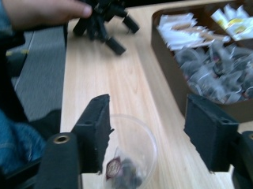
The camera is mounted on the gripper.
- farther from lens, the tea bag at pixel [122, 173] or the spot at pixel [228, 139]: the tea bag at pixel [122, 173]
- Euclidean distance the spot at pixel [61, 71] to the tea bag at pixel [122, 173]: 125.2cm
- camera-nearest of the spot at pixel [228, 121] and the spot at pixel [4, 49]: the spot at pixel [228, 121]
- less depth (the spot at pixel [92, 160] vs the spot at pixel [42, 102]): the spot at pixel [92, 160]
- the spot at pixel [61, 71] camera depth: 132.9cm
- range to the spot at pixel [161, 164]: 21.8cm
